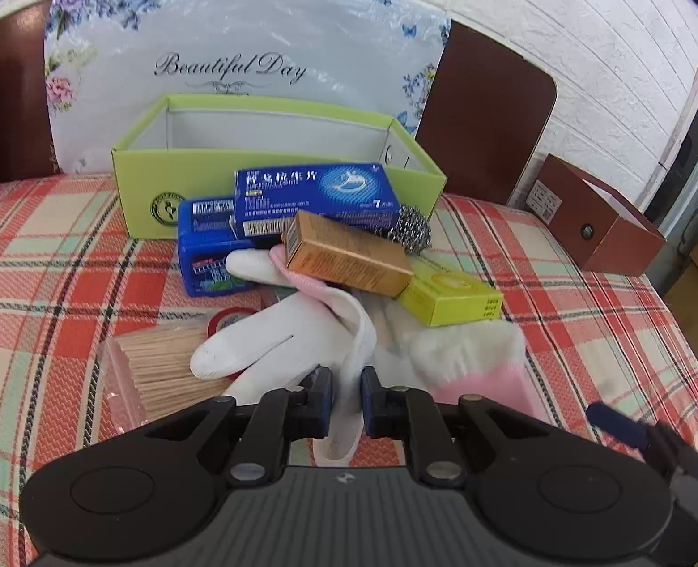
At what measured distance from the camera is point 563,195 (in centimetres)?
44.7

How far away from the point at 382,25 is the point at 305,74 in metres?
0.107

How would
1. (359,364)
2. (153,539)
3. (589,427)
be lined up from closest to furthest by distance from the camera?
(153,539) < (359,364) < (589,427)

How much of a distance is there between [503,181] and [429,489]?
0.529 metres

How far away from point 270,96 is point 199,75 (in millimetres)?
87

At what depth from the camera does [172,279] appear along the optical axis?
0.238 metres

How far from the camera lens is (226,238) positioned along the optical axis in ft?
0.685

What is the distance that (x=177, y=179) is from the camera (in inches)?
8.71

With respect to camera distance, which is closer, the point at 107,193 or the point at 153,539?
the point at 153,539

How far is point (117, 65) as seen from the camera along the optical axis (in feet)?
0.795

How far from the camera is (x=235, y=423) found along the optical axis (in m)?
0.085

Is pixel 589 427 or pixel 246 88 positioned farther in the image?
pixel 246 88

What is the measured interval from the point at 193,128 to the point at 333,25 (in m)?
0.196

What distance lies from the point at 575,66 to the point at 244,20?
0.492 metres

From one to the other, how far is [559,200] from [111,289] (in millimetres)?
601

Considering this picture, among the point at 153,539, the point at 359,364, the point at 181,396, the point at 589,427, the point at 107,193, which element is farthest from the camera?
the point at 107,193

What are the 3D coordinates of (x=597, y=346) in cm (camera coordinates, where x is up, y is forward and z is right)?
(-7.5, 32.2, 30.8)

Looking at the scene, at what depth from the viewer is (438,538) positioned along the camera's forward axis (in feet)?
0.132

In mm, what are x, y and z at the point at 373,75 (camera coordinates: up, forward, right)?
(244, 335, 30)

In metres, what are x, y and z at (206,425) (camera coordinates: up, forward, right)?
(-0.036, 0.074, -0.036)

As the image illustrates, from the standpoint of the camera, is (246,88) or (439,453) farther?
(246,88)

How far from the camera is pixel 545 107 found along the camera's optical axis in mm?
392

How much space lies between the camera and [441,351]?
20.1 cm
